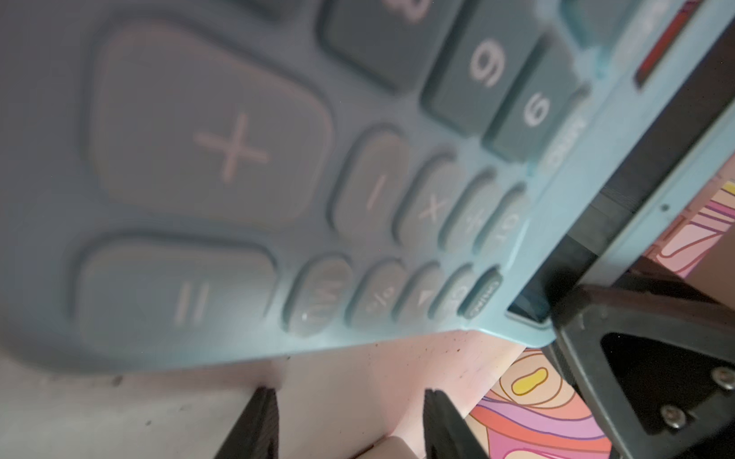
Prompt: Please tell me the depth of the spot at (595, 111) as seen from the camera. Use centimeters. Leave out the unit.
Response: 6.9

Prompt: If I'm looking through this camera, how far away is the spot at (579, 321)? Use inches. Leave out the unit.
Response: 4.1

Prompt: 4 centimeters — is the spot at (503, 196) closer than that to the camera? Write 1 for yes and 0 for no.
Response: 0

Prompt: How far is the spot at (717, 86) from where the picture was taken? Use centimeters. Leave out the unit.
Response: 8.4

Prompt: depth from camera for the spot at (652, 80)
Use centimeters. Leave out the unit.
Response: 7.3

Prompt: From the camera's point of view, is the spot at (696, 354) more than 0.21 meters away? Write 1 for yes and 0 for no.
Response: 0

